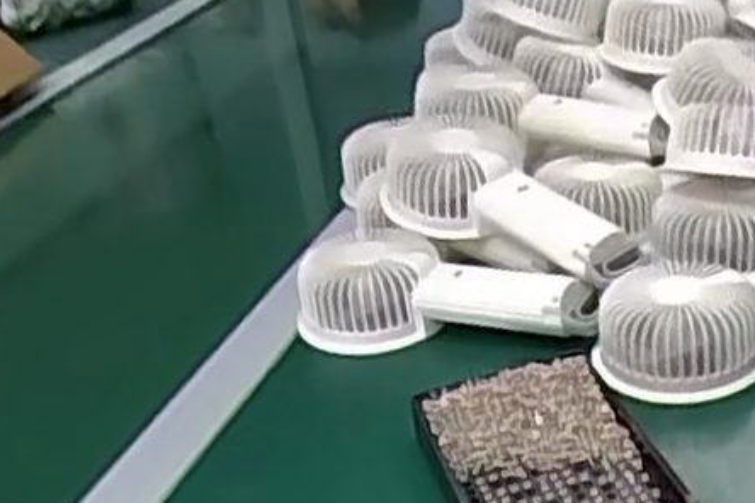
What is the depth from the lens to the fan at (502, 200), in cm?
70.0
